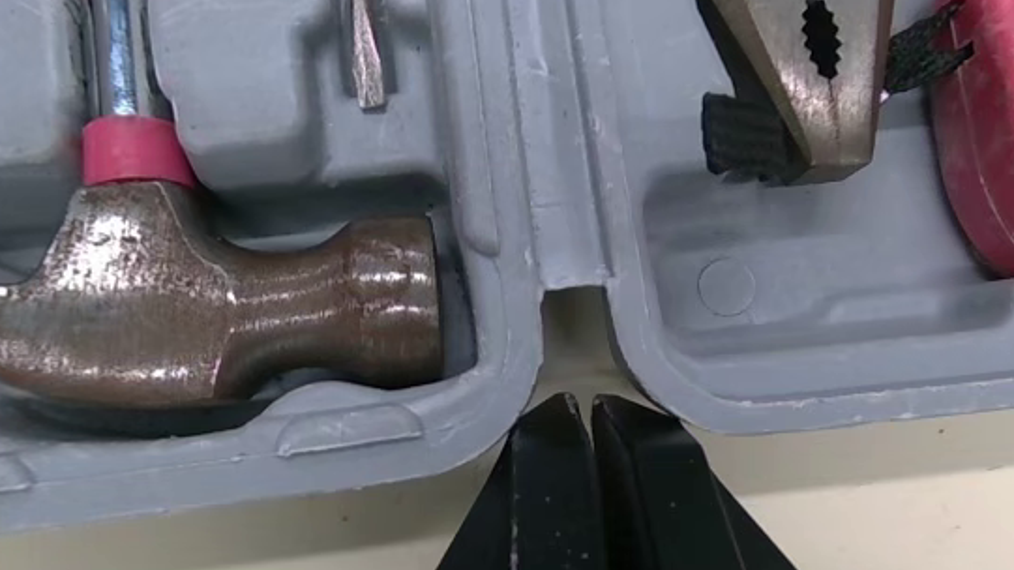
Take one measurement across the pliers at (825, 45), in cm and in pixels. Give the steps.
Physical span ≈ 2.2 cm
Edges: (715, 45), (889, 45)
Apparent span = 889 − 715 = 174 px
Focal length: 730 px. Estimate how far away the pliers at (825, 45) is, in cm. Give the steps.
Depth = focal length × physical span / apparent span = 730 × 2.2 / 174 = 9.2 cm
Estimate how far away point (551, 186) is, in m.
0.09
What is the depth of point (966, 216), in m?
0.10
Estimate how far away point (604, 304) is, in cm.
8.6
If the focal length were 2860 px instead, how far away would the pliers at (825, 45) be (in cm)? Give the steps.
Depth = focal length × physical span / apparent span = 2860 × 2.2 / 174 = 36.2 cm
